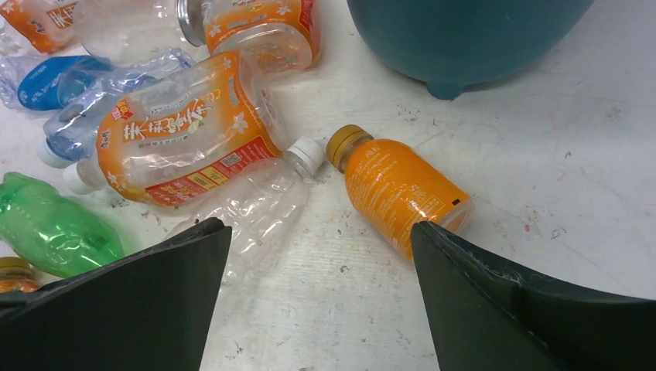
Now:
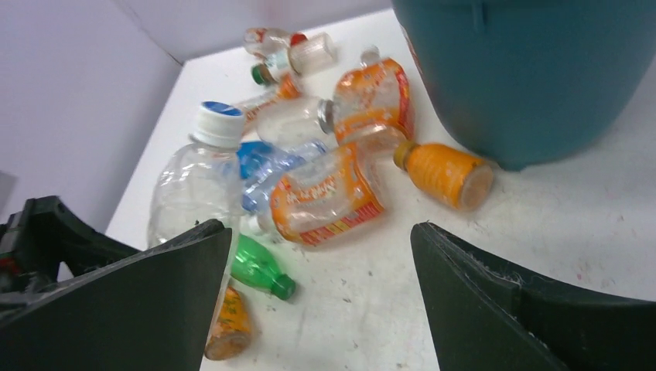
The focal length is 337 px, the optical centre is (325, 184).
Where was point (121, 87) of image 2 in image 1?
out of view
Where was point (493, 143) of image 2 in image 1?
[437, 44]
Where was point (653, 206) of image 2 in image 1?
[599, 139]
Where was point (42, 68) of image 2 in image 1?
out of view
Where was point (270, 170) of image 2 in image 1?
[101, 94]
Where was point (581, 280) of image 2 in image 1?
[530, 232]
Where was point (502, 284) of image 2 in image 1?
on the gripper
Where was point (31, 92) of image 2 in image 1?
out of view
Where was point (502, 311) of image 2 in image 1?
on the gripper
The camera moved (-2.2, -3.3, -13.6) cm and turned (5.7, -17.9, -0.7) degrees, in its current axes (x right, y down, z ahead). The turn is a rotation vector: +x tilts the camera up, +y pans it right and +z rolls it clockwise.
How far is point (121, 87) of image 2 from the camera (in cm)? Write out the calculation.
Same point in image 1: out of view, so can't triangulate
Estimated depth: about 80.4 cm
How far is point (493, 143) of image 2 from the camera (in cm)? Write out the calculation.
Same point in image 1: (437, 44)
Lens distortion: small
Without the rotation = (437, 44) rotated by (-5.7, 17.9, 0.7) degrees = (567, 64)
Parallax in y = 64 - 143 = -79 px
Pixels from centre = 64 - 184 = -120 px
Depth = (focal length * move down - pixels from centre * move ahead) / parallax = (337 * (-3.3) - (-120) * (-13.6)) / (-79) = (-1112.1 - 1632) / (-79) = -2744.1 / (-79) = 34.7 cm
